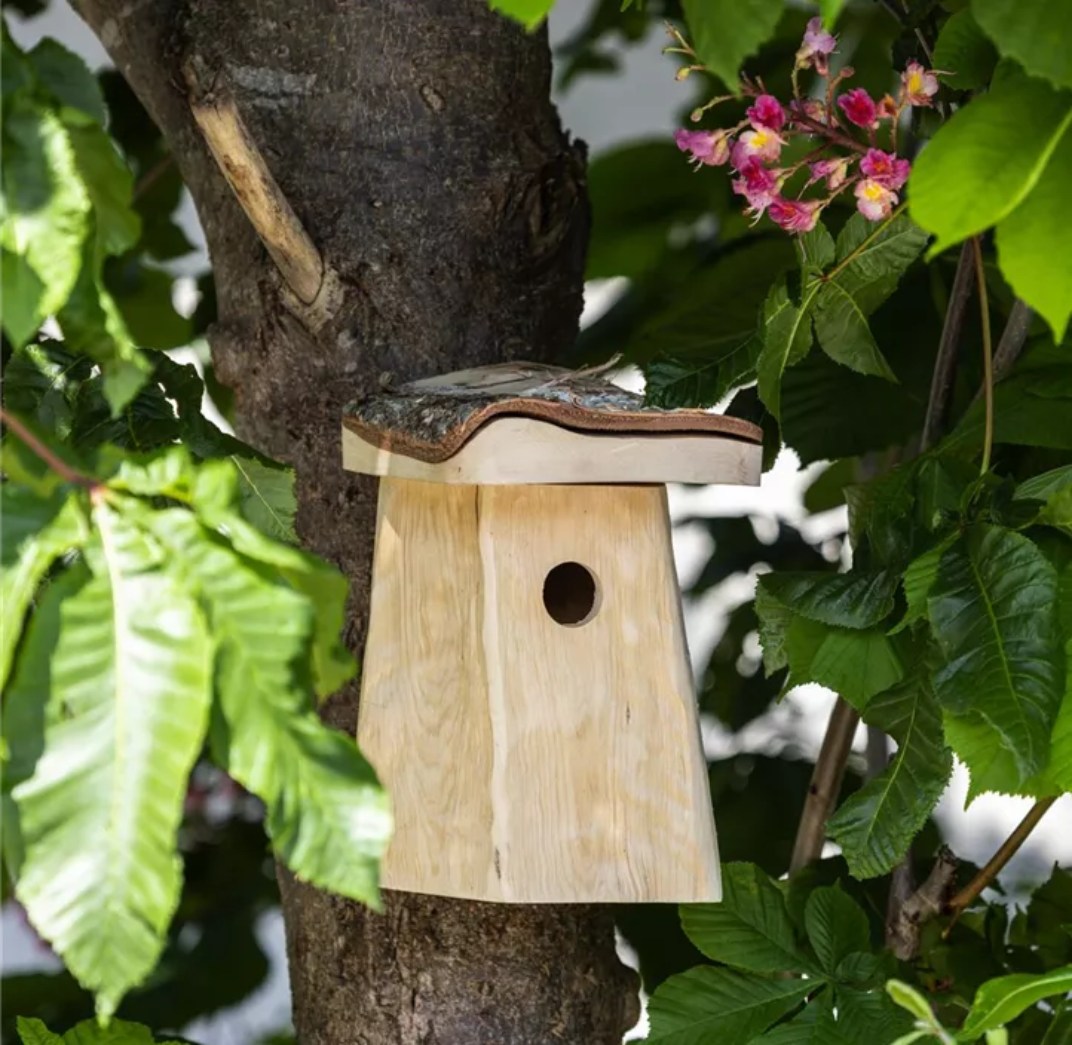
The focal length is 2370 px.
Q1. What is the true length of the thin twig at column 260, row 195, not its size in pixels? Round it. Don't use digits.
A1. Fifteen centimetres

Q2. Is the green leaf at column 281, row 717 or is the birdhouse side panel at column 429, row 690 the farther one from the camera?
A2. The birdhouse side panel

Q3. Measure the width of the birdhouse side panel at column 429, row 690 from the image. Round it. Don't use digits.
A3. Seven centimetres

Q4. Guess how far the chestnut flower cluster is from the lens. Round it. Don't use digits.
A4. One hundred twenty centimetres

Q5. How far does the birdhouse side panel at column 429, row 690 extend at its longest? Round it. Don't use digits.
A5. Twenty-two centimetres

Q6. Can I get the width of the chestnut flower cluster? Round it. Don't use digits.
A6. Thirteen centimetres

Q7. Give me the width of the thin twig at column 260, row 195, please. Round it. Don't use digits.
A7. Two centimetres

